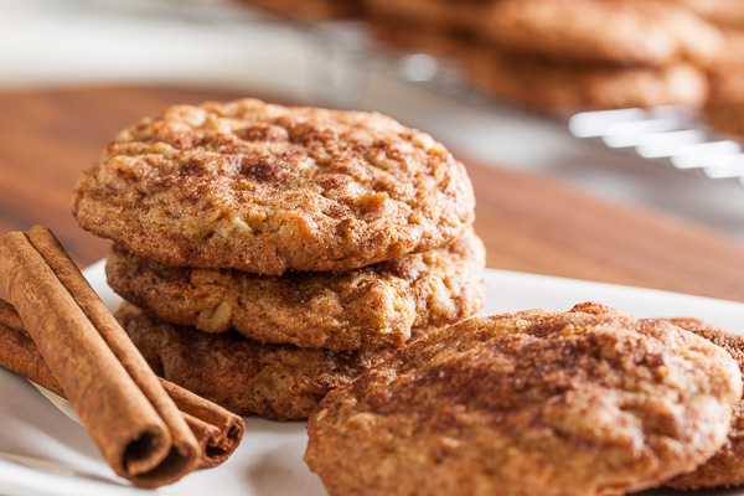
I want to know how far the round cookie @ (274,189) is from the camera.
About 268 mm.
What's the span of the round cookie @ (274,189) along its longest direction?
About 73 mm.
